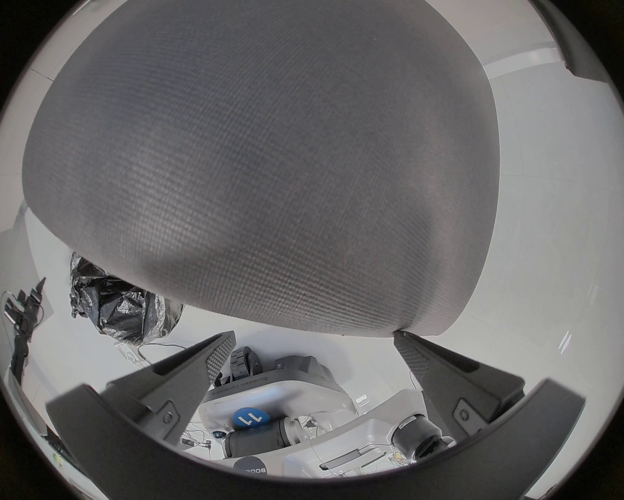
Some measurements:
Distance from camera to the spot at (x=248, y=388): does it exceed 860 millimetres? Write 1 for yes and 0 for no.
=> 0
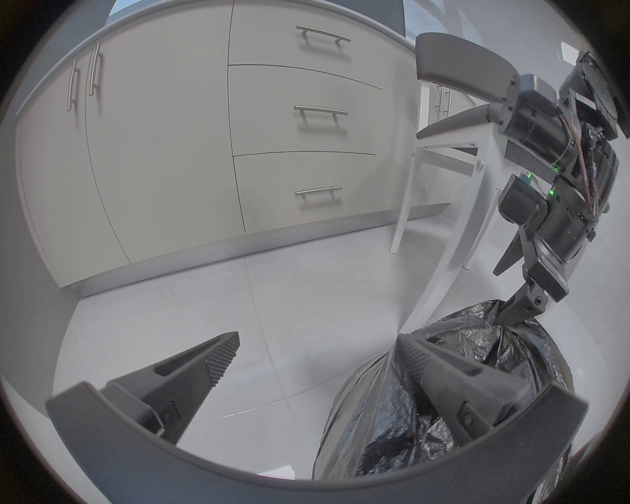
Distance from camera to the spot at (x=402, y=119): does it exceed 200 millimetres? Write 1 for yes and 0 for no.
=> 1
